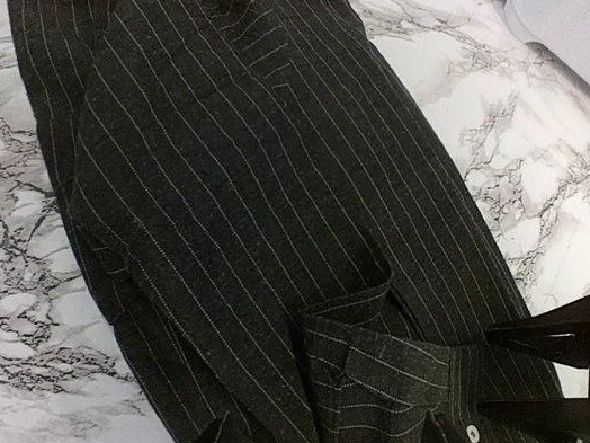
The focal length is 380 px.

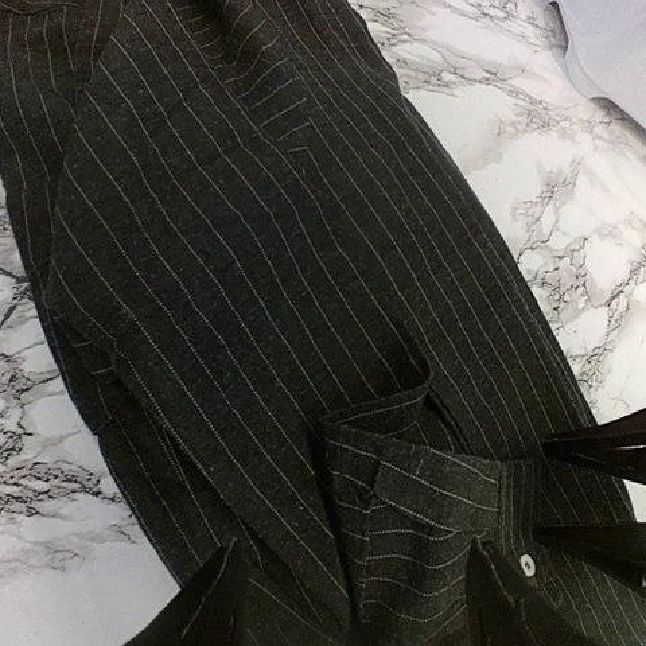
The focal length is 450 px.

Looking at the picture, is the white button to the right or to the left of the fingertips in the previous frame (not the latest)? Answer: Right
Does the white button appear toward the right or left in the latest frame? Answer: Right
